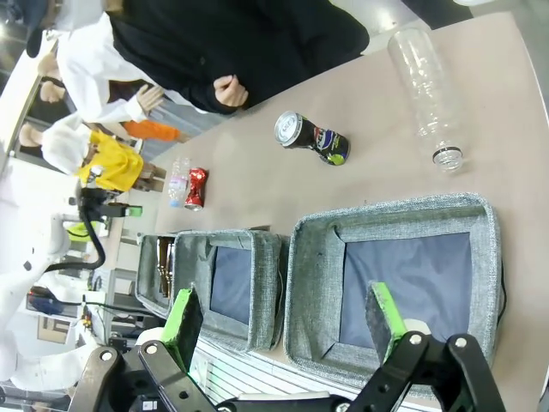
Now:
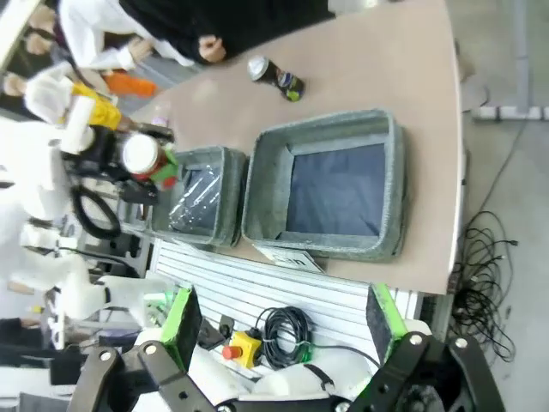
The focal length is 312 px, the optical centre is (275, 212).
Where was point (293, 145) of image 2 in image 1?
[343, 228]
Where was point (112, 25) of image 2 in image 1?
[117, 72]
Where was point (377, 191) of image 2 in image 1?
[461, 299]
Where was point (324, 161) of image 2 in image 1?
[386, 251]
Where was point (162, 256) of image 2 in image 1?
hidden
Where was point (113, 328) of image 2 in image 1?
hidden
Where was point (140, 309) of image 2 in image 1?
hidden
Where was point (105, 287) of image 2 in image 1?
hidden
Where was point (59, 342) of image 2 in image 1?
hidden
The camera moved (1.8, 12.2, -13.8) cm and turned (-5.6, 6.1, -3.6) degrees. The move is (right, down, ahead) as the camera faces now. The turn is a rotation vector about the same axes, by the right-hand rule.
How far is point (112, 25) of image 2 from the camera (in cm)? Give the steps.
Match in image 1: (117, 72)
Lens distortion: too large to triangulate
Depth ~ 99.8 cm
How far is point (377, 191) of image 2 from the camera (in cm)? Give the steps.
Match in image 1: (461, 299)
Lens distortion: too large to triangulate
Depth ~ 50.0 cm
